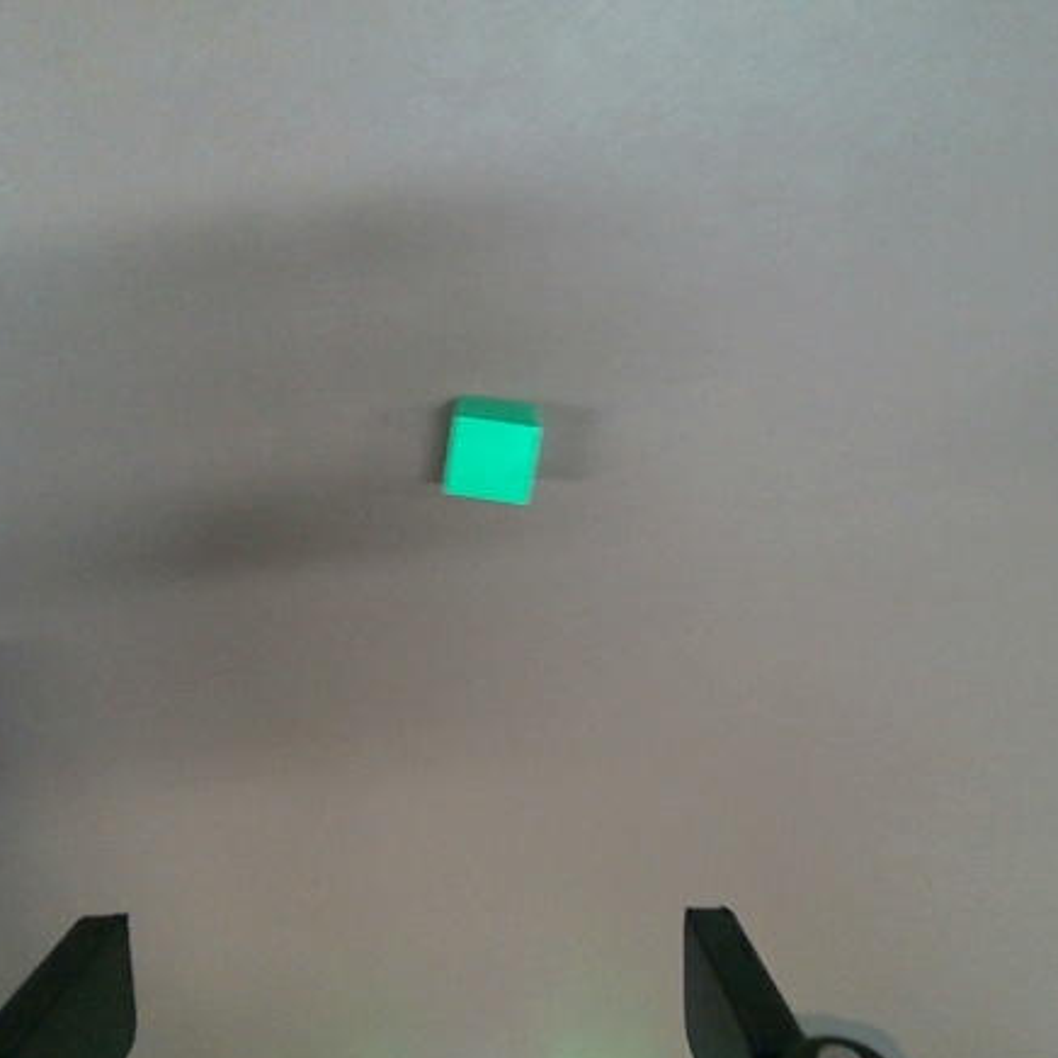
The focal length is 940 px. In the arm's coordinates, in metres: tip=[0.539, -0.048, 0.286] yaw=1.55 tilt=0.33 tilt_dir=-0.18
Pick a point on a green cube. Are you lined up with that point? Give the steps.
Green cube: pixel (496, 435)
Where the gripper would land: (473, 460)
Gap right in the image: about 0.010 m
Gap up in the image: about 0.011 m
Image right, in the arm's axes = (cos(yaw), sin(yaw)) = (cos(1.55), sin(1.55)) = (0.021, 1.000)
Image up, in the arm's axes = (-sin(yaw), cos(yaw)) = (-1.000, 0.021)
Move = gap right * image right + gap up * image up = 0.010 * (0.021, 1.000) + 0.011 * (-1.000, 0.021) = (-0.011, 0.010) m
Target = tip + move = (0.539, -0.048) + (-0.011, 0.010) = (0.528, -0.038) m
Distance to move = sqrt((-0.011)^2 + 0.010^2) = 0.015 m
Lined up (within 0.02 m)? 0.015 < 0.02, so yes
